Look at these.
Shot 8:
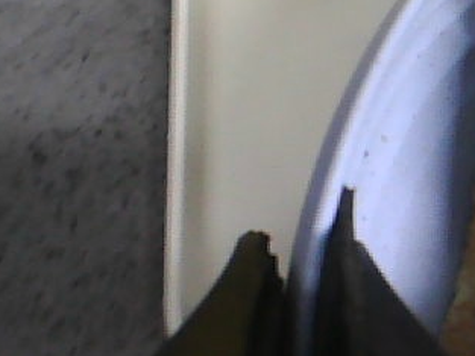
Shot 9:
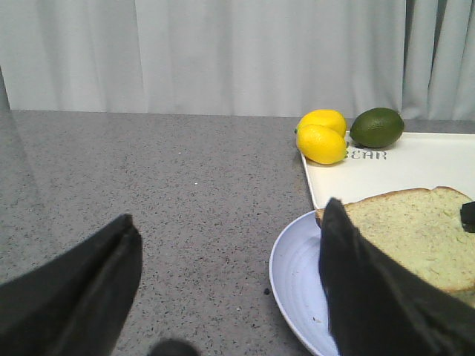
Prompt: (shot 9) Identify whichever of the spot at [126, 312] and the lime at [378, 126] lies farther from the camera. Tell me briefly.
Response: The lime at [378, 126] is further.

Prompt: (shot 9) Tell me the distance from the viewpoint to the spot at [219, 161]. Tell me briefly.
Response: That's 58.4 centimeters.

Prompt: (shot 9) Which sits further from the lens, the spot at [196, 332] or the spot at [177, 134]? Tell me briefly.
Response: The spot at [177, 134], it's more distant.

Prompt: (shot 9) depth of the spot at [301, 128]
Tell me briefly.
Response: About 58.4 centimeters from the camera.

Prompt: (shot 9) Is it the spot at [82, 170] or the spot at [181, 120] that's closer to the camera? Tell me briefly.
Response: the spot at [82, 170]

